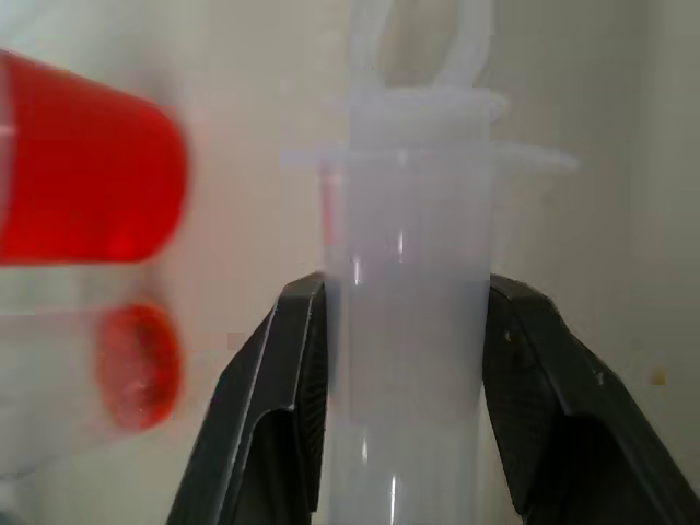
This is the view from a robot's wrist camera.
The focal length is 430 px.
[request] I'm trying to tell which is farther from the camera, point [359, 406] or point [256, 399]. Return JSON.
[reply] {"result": "point [359, 406]"}
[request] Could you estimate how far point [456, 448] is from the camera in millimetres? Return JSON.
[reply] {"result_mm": 87}
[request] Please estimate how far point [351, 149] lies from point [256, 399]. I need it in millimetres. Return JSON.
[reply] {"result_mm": 44}
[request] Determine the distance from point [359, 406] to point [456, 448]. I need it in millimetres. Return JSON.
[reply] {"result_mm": 22}
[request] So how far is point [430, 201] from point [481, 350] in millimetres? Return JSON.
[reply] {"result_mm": 29}
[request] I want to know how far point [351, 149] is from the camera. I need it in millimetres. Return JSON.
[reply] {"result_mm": 76}
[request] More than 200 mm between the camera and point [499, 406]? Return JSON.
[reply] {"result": false}
